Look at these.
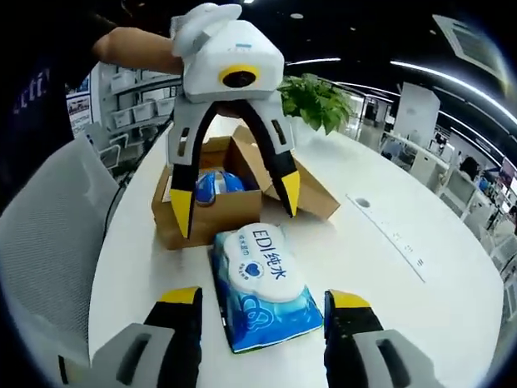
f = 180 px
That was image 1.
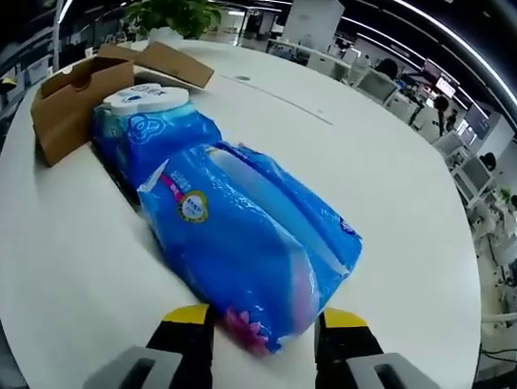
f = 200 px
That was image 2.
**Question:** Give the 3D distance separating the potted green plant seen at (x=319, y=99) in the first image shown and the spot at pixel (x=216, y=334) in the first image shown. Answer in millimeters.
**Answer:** 714 millimetres

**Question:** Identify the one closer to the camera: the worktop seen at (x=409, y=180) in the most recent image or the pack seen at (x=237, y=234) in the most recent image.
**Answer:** the pack

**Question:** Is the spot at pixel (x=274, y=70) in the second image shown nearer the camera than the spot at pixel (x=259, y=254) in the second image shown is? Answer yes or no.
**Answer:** no

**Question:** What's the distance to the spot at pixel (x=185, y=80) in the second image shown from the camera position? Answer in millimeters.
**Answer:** 279 millimetres

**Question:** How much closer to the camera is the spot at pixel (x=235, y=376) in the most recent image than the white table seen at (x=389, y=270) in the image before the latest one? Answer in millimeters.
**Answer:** 138 millimetres

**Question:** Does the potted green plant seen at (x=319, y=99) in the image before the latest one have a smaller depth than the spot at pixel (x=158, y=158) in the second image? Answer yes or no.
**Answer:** no

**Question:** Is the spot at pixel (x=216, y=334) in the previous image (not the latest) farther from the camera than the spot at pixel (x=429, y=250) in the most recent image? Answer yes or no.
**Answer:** no

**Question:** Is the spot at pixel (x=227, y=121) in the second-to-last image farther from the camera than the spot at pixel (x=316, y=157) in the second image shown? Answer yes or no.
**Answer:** yes

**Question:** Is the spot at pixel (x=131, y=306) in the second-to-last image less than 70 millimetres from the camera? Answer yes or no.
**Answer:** no

